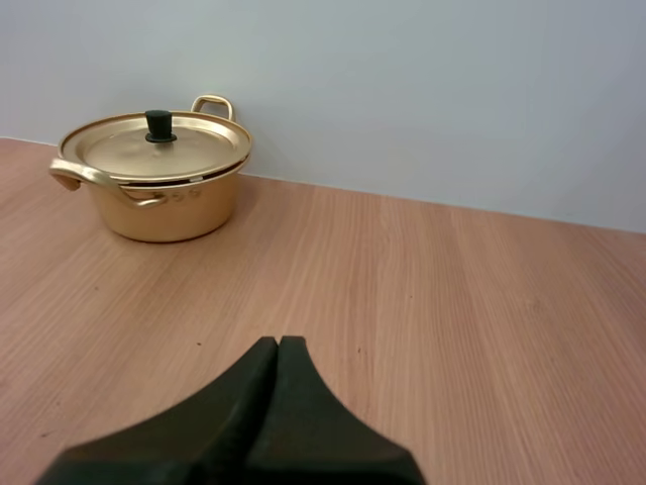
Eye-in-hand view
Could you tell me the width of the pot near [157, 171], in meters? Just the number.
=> 0.135
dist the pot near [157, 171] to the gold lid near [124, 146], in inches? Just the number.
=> 2.5
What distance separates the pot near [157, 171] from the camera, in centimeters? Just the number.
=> 31.9
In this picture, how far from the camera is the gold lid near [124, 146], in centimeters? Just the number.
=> 35.3
